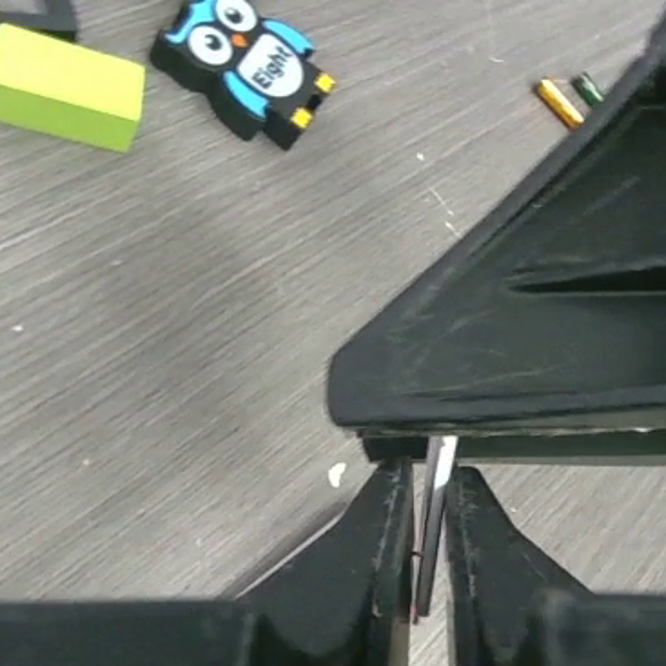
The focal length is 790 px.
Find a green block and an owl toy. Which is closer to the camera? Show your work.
Green block: at (66, 89), depth ≈ 28.3 cm
Owl toy: at (249, 58), depth ≈ 33.6 cm
Comparison: 28.3 < 33.6
Answer: green block
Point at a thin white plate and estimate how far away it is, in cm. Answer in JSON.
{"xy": [440, 463], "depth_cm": 13.8}
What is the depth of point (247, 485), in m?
0.31
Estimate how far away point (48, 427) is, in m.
0.27
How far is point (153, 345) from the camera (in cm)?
30.1
